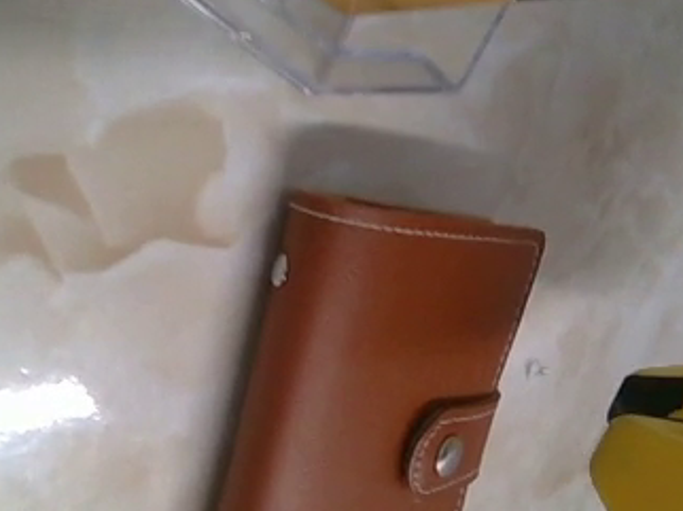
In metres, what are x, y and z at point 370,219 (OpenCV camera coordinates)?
(0.005, -0.006, 0.154)

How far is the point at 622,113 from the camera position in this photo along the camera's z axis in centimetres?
25.1

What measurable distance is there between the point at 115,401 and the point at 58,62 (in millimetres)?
60

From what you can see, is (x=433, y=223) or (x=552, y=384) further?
(x=552, y=384)

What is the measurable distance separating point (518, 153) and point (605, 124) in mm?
43

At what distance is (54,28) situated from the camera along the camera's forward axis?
119mm

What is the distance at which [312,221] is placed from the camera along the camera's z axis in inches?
5.94

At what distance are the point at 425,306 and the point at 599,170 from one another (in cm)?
10.4

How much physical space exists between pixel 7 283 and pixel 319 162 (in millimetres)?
66

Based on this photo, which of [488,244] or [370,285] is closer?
[370,285]

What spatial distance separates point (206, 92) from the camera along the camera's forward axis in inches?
5.56

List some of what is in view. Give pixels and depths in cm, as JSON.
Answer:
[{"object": "holder", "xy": [359, 452], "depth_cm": 17.2}]

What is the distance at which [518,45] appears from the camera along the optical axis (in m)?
0.203

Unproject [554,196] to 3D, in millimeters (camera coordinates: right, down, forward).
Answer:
(59, -16, 237)

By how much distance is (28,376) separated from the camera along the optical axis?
0.431 feet

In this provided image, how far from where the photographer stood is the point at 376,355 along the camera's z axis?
166 mm

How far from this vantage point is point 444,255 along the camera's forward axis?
0.564ft

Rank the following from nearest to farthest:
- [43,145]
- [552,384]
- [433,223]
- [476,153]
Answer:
[43,145] < [433,223] < [476,153] < [552,384]
